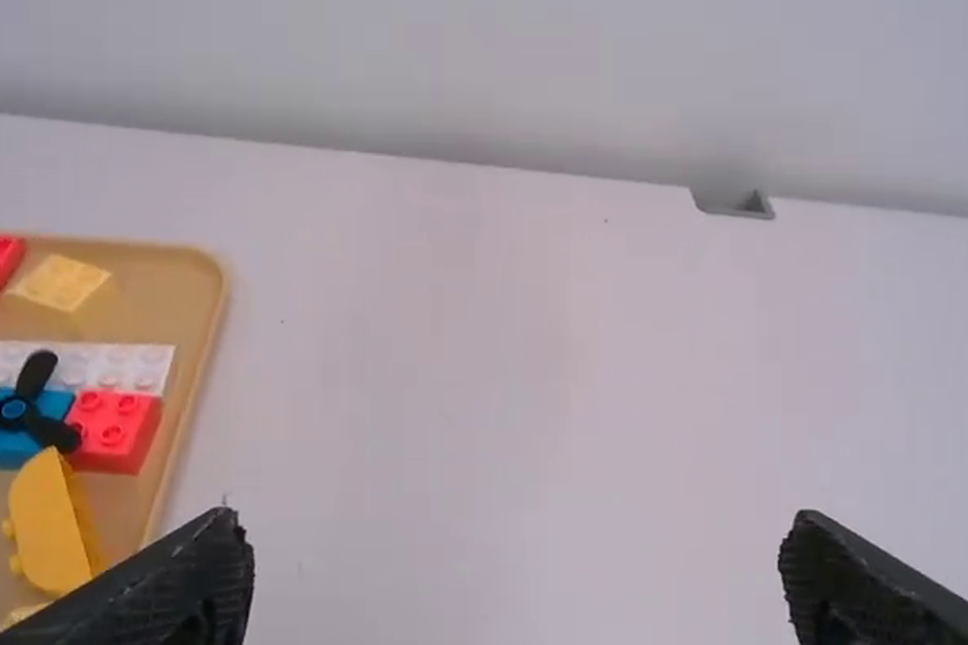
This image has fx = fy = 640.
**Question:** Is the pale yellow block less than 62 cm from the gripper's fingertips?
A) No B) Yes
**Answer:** B

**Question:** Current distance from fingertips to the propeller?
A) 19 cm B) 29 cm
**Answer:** B

